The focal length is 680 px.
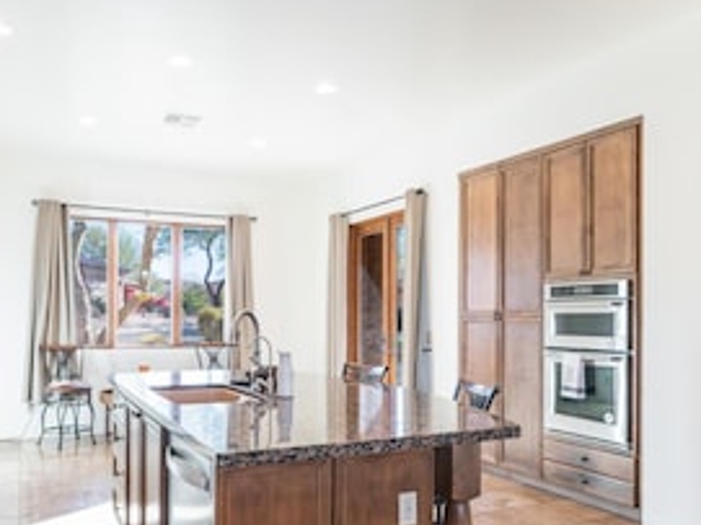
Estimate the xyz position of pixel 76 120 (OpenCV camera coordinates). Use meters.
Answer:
(-2.30, -1.17, 5.71)

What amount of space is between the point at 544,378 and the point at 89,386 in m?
4.40

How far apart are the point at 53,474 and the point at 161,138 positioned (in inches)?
121

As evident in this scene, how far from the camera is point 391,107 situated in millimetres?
5516

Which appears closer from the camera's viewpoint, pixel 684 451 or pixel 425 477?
pixel 425 477

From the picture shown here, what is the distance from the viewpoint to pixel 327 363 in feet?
25.4

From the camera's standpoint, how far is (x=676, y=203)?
3.90 meters

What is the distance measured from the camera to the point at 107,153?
6.88 metres

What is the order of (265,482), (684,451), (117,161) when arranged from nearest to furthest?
(265,482) < (684,451) < (117,161)

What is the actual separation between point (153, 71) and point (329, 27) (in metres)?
1.36

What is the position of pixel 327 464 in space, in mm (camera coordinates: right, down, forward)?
(-75, 636, 2083)

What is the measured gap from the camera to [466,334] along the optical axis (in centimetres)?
548

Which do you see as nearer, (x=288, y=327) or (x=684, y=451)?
(x=684, y=451)

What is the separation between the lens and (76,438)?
6.50 metres

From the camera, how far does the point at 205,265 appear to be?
7.74 m

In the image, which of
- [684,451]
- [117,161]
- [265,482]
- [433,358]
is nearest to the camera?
[265,482]

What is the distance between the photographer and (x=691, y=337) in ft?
12.4

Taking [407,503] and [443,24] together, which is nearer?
[407,503]

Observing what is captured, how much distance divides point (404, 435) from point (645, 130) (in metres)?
2.86

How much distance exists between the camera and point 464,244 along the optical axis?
18.3 feet

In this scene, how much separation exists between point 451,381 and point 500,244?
130 cm

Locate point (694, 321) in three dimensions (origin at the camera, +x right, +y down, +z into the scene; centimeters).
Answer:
(188, 34, 377)

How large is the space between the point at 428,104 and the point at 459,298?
1.57 meters
